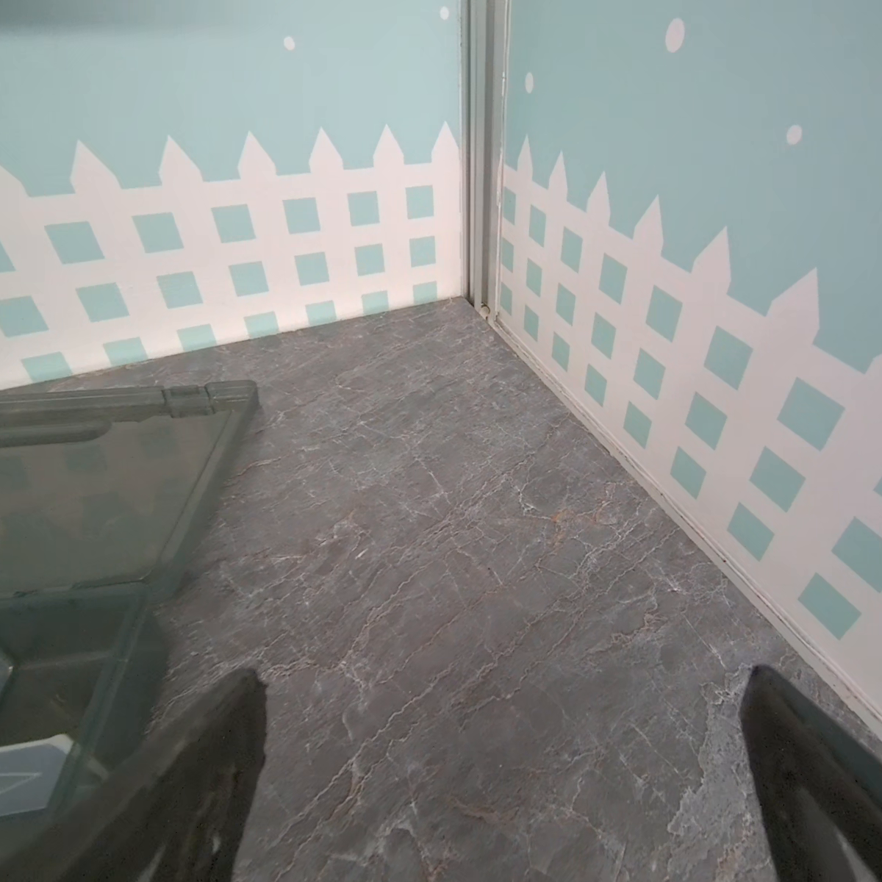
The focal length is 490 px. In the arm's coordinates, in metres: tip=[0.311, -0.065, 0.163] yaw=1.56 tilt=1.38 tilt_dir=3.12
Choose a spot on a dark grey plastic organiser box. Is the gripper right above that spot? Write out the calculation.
Dark grey plastic organiser box: at (26, 506)
Spot straight below the gripper: below the picture
Error right in the picture ≈ -0.297 m
Error up in the picture ≈ 0.178 m
Picture right, in the arm's axes = (cos(yaw), sin(yaw)) = (cos(1.56), sin(1.56)) = (0.011, 1.000)
Picture up, in the arm's axes = (-sin(yaw), cos(yaw)) = (-1.000, 0.011)
Move = error right * picture right + error up * picture up = -0.297 * (0.011, 1.000) + 0.178 * (-1.000, 0.011) = (-0.181, -0.295) m
New position = tip + move = (0.311, -0.065) + (-0.181, -0.295) = (0.130, -0.360) m
Distance to move = sqrt((-0.181)^2 + (-0.295)^2) = 0.346 m
Lined up (within 0.02 m)? 0.346 >= 0.02, so no
